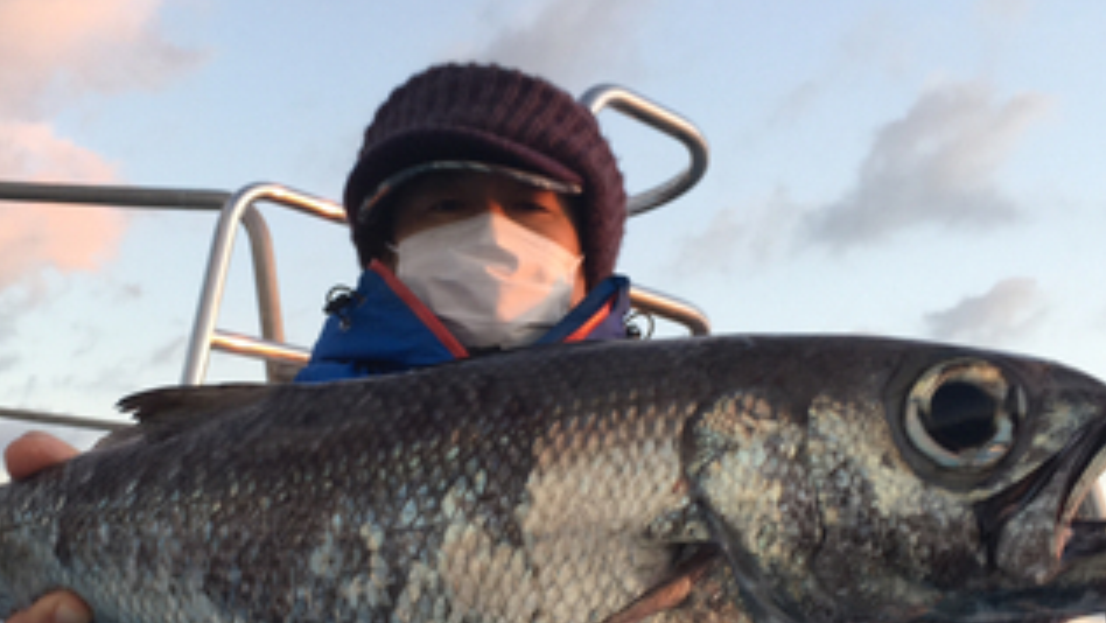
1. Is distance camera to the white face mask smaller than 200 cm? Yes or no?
yes
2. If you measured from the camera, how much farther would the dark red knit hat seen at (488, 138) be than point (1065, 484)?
~43.4 cm
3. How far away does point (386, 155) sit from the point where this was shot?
~107.8 cm
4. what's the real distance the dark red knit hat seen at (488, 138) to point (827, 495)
~52.2 cm
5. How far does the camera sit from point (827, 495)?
~61.8 cm
